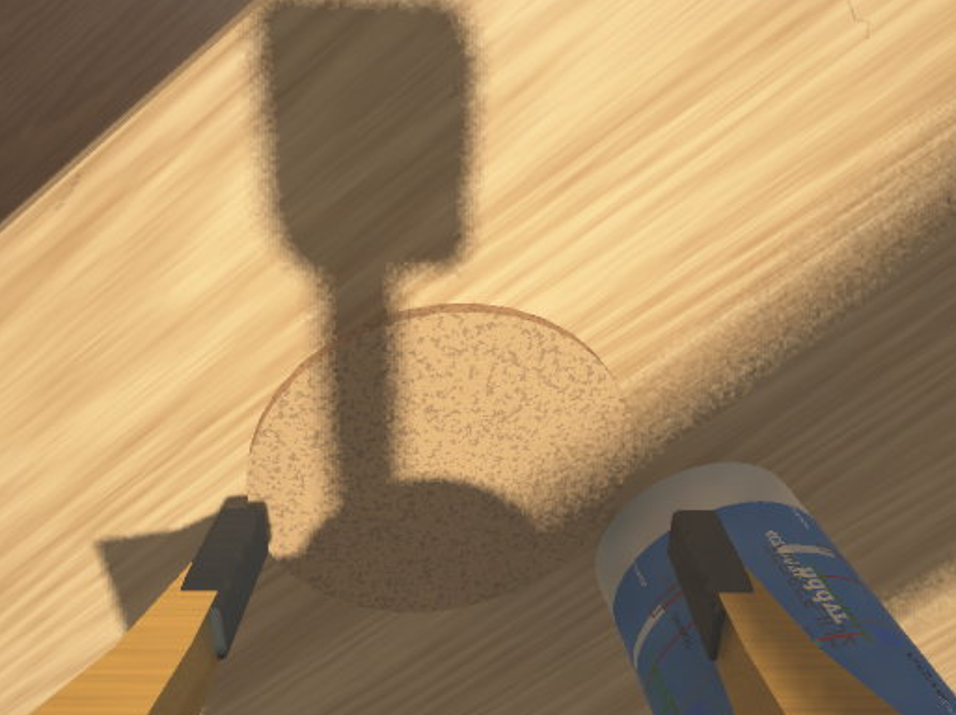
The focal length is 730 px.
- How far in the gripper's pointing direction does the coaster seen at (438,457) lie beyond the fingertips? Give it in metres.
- I'd say 0.010 m.
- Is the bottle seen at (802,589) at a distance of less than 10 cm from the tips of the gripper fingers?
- yes
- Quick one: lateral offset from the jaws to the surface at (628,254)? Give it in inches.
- It's 1.3 in to the right.
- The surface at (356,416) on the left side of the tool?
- yes
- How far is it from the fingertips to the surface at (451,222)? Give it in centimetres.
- Roughly 6.9 cm.
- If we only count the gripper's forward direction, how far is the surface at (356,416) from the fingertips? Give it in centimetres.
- Around 0.5 cm forward.
